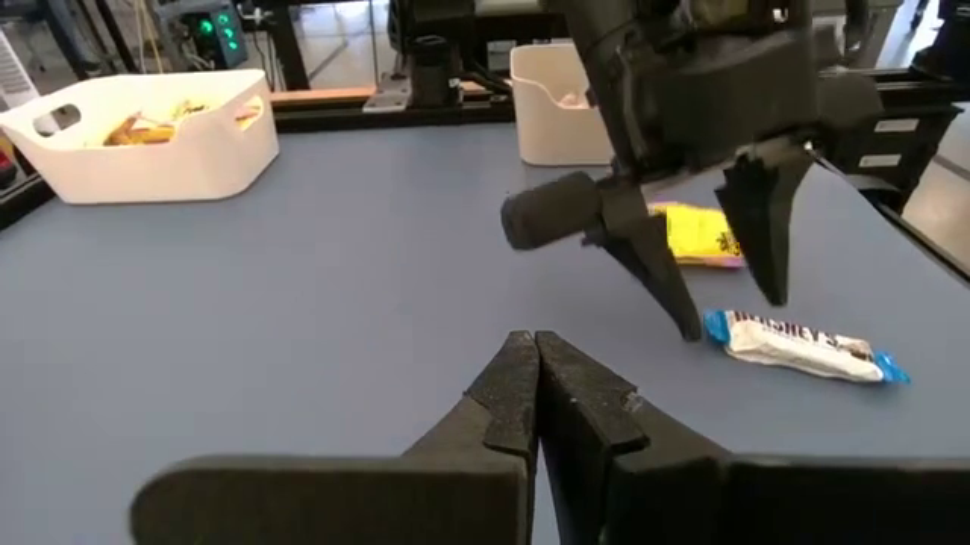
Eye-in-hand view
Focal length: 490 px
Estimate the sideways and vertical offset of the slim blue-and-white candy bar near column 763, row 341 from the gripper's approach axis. In the tool frame, pointing the fingers straight at the slim blue-and-white candy bar near column 763, row 341 calls for a shift of 12.8cm right and 5.9cm down.
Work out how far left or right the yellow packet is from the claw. Relative to the jaws, the side-to-side position of the yellow packet is 13.2cm right.
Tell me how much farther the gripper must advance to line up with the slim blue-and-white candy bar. The slim blue-and-white candy bar lies ahead of the gripper tips, along the gripper axis, by 12.5cm.
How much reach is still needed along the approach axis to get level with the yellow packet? The forward distance from the fingertips along the gripper's axis to the yellow packet is 22.0cm.
